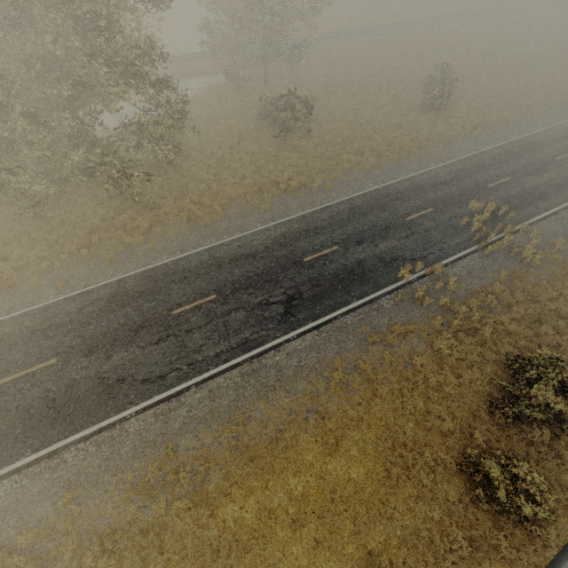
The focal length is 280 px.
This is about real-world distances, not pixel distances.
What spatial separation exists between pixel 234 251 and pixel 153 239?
17.4 feet

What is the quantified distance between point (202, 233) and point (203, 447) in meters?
11.7

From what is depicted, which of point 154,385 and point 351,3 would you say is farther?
point 351,3

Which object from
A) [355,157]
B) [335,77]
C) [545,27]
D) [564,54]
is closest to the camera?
[355,157]

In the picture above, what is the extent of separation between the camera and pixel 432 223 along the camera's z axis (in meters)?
17.7

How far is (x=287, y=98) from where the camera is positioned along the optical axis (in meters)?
21.7

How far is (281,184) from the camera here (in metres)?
19.8

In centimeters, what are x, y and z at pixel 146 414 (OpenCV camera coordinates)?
(-555, 526, 1150)

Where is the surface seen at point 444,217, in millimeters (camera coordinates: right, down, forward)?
(10127, -4180, 17953)

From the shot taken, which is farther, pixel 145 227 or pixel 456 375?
pixel 145 227

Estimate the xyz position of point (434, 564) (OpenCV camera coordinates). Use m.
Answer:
(4.81, 8.98, 9.08)

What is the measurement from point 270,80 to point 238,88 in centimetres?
412

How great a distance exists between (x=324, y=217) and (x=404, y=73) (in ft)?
86.0

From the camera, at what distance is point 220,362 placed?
12.6 m

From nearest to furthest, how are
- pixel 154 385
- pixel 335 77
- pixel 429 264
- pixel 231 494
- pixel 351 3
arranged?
1. pixel 231 494
2. pixel 154 385
3. pixel 429 264
4. pixel 335 77
5. pixel 351 3

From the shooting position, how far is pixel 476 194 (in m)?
19.3

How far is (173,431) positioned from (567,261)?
22271 mm

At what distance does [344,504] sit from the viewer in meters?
9.98

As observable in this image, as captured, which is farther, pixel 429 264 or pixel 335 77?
pixel 335 77
